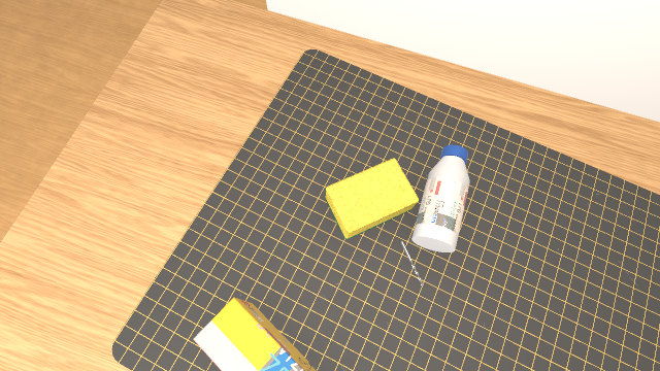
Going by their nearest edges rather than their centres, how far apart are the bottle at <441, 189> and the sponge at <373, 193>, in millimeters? 6 mm.
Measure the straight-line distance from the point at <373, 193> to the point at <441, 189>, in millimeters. 74 mm.
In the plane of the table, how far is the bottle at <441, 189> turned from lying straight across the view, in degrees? 71 deg.
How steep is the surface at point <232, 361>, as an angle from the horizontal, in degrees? 0 deg.
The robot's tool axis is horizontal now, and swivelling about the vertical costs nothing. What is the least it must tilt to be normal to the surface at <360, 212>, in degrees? 90 deg.
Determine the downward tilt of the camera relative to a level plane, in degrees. 69 deg.
